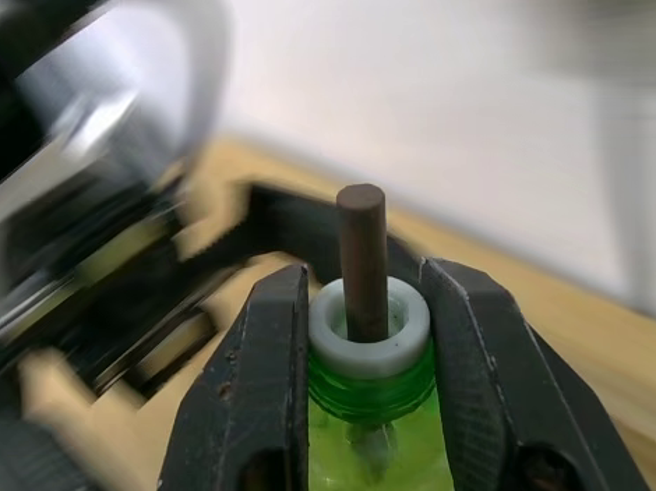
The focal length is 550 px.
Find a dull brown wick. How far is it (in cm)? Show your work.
Location: (362, 254)
Edges: (359, 184), (371, 342)
Size in pixels = √((371 − 359)² + (342 − 184)²) = 158 px
True size ≈ 2.5 cm
Depth = focal length × true size / size in pixels = 550 × 2.5 / 158 = 8.7 cm
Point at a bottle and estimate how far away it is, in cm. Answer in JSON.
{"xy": [383, 481], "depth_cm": 9.2}
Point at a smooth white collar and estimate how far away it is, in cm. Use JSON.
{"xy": [370, 359], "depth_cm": 8.3}
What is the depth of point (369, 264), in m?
0.08
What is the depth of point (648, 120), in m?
0.21
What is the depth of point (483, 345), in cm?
7.1
